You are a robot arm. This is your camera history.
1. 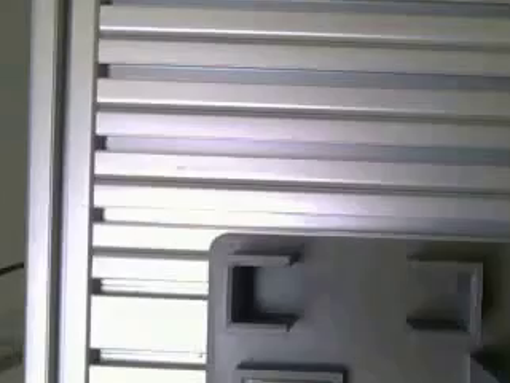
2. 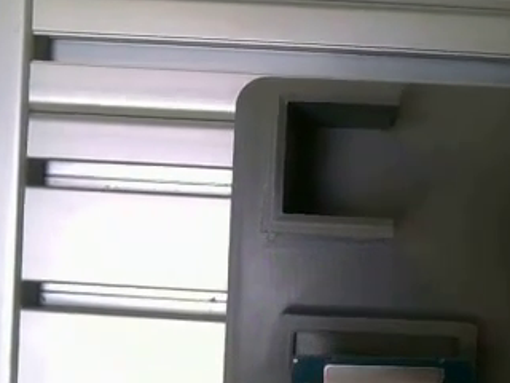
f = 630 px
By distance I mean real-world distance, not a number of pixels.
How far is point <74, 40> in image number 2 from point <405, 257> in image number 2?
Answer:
12.6 cm
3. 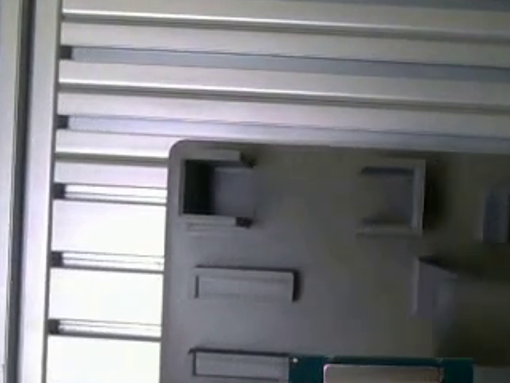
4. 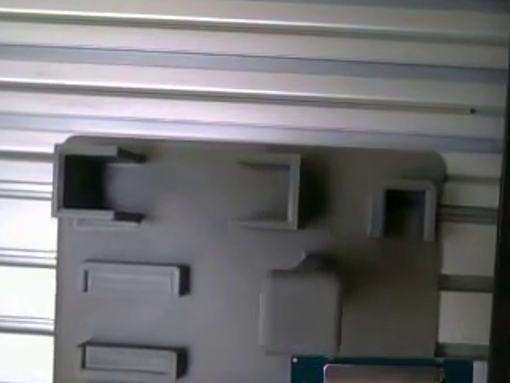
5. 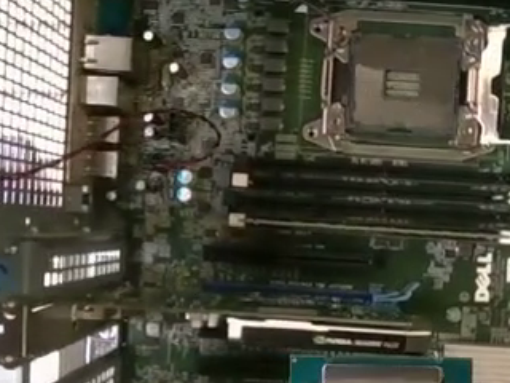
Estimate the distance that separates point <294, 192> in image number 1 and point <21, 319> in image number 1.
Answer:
108.3 cm
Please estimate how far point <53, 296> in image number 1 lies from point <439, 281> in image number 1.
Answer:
21.5 cm
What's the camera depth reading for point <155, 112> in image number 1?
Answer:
36.2 cm
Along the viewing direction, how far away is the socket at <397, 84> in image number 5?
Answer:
33.5 cm
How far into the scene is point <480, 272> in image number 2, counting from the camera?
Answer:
18.5 cm
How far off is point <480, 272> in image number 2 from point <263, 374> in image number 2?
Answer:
7.4 cm
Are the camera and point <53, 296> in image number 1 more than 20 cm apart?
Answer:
yep
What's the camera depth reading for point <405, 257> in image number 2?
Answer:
18.8 cm
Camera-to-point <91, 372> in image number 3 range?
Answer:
37.5 cm
